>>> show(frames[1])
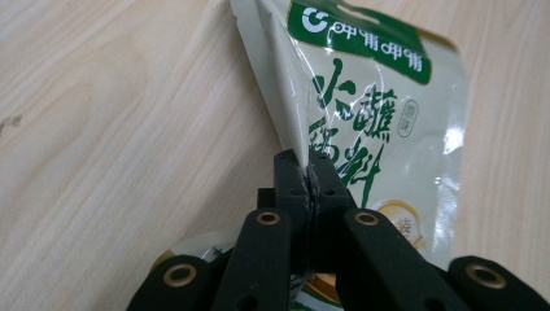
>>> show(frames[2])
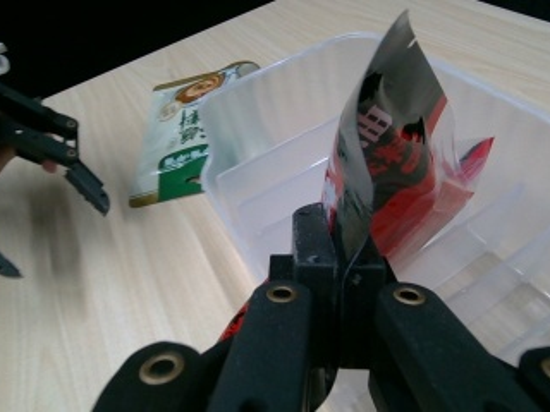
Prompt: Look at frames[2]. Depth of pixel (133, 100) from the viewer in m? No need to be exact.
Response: 0.43 m

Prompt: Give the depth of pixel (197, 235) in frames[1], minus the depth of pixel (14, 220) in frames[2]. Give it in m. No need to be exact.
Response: -0.22 m

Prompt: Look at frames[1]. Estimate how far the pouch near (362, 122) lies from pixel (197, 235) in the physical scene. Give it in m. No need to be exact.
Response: 0.08 m

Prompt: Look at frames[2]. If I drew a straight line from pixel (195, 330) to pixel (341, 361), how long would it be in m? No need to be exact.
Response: 0.17 m

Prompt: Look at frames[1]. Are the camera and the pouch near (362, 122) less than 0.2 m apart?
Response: yes

